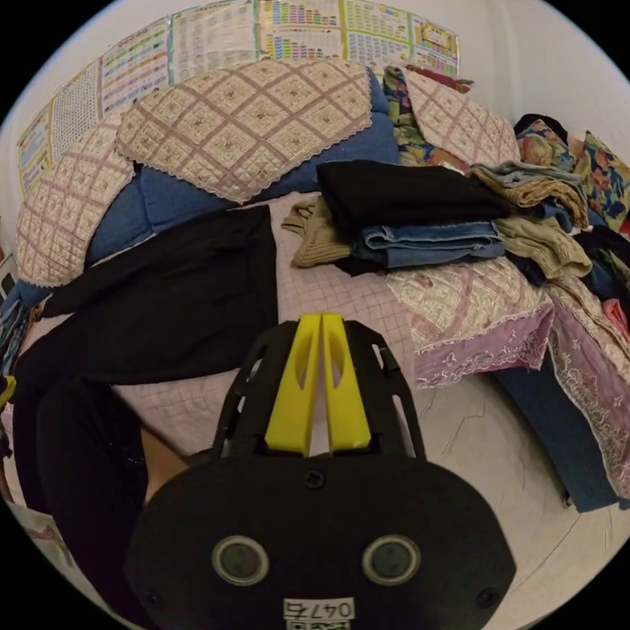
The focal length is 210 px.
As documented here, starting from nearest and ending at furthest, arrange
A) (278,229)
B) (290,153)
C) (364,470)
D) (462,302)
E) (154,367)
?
(364,470), (154,367), (462,302), (278,229), (290,153)

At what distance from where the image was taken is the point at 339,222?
1.009 ft

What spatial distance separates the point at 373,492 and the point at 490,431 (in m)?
0.962

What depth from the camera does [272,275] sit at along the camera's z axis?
361 mm

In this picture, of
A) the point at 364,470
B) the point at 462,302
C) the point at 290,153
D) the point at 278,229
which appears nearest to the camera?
the point at 364,470

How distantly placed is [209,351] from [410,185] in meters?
0.395

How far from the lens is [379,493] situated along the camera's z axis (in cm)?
4.1

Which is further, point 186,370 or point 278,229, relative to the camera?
point 278,229

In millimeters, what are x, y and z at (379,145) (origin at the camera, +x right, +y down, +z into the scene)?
(244, -675, 667)

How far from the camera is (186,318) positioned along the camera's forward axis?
30.4 centimetres

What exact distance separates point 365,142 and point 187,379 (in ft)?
3.023

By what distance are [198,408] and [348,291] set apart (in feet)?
0.934

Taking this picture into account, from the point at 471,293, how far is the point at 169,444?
0.634m

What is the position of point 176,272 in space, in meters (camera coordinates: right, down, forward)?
(-0.290, -0.087, 0.388)

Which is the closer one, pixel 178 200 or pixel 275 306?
pixel 275 306

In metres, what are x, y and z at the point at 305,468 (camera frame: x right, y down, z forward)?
(-0.003, 0.040, 0.048)

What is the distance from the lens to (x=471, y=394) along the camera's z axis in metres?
0.702

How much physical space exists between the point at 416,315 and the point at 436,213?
17.3cm

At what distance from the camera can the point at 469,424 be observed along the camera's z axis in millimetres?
629

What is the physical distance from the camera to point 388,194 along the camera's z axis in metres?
0.271

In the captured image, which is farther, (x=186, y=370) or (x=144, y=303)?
(x=144, y=303)

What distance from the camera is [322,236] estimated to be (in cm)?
36.4

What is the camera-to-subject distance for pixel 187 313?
0.311 meters
